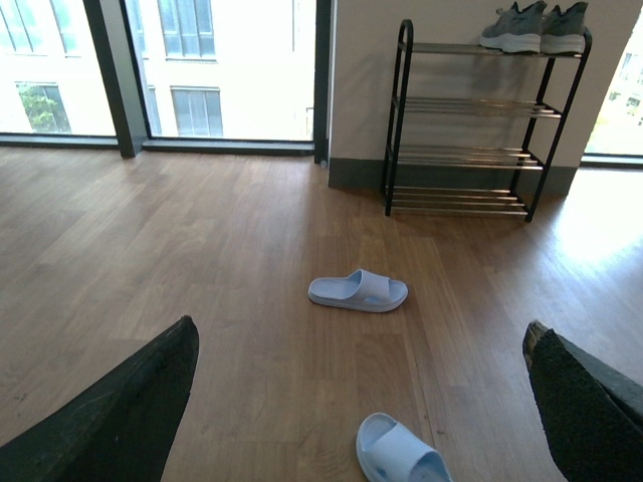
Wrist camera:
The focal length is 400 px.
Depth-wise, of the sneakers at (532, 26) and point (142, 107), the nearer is the sneakers at (532, 26).
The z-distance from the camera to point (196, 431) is 63 cm.
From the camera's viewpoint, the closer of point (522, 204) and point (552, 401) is point (552, 401).
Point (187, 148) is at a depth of 174 cm.
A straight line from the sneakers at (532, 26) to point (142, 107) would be 148 cm long.
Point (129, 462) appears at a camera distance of 7 cm.
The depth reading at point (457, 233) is 116 cm.
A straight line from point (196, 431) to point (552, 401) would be 65 cm long.
